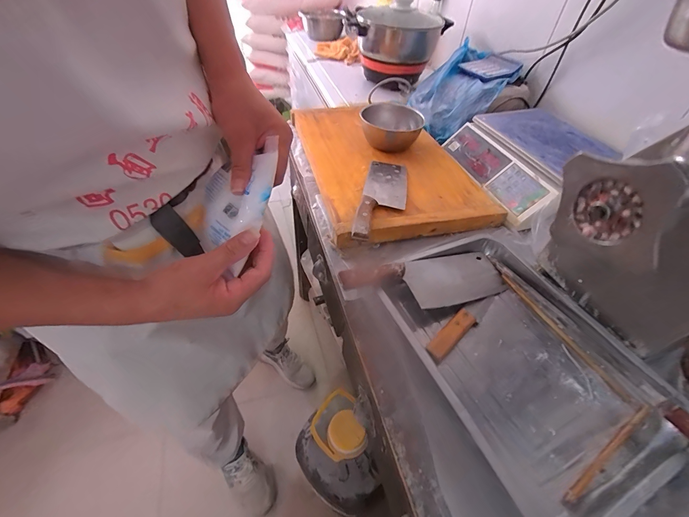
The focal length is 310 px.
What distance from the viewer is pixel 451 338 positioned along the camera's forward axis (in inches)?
17.81

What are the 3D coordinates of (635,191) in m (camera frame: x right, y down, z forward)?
(0.260, -0.060, 0.276)

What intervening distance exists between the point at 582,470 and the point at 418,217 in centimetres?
43.5

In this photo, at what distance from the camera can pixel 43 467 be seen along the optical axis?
1120mm

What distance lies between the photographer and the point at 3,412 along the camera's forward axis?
112.3 cm

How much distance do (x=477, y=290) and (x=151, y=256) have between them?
0.483 m

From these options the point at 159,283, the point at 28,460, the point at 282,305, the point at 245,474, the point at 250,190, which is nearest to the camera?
the point at 159,283

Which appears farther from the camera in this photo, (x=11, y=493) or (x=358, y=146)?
(x=11, y=493)

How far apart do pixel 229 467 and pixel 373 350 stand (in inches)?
33.44

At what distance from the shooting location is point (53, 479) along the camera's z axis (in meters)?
1.119

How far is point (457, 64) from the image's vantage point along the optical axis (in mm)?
898

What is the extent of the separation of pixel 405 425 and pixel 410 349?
93 millimetres

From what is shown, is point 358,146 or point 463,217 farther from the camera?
point 358,146

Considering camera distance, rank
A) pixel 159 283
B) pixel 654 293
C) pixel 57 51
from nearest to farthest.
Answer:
1. pixel 57 51
2. pixel 159 283
3. pixel 654 293

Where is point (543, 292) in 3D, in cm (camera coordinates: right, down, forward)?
(34.1, 5.9, 53.0)

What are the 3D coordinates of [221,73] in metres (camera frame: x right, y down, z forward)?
(-0.137, -0.205, 0.343)

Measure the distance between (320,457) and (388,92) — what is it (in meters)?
1.148

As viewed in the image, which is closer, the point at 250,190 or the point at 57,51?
the point at 57,51

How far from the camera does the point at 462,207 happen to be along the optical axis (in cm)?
64.2

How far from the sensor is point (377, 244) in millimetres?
602

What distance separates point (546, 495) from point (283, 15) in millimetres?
2926

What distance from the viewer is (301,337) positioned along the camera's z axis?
140.3 centimetres

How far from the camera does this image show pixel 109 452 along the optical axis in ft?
4.089
